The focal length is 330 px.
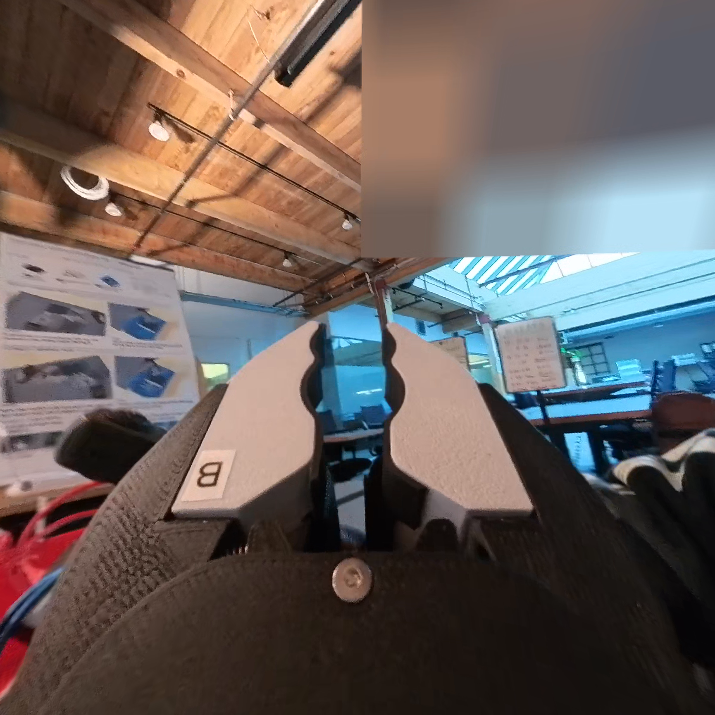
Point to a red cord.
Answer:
(50,527)

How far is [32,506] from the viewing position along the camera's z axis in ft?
4.203

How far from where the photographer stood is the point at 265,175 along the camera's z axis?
3463 mm

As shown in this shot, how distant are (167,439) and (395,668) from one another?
63 millimetres

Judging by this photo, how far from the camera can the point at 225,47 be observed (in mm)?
2226

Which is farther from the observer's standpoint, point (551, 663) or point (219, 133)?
point (219, 133)

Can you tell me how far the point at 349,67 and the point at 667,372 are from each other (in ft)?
12.100

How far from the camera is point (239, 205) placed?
12.128 feet

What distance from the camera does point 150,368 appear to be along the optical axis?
618 millimetres

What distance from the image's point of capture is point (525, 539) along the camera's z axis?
0.193 ft

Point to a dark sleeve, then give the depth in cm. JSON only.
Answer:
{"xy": [689, 491], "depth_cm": 24.8}

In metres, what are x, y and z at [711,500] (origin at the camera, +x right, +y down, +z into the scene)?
(0.245, 0.098, 0.234)

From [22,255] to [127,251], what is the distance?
13.027 feet

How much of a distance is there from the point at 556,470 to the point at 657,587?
26.3 cm

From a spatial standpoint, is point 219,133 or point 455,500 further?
point 219,133

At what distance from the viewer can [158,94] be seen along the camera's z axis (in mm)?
2485

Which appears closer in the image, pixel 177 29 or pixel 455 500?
pixel 455 500

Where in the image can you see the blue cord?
(23, 611)

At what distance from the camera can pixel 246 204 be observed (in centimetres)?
375.8

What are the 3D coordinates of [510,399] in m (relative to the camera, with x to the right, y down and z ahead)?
(1.937, 0.530, 4.247)
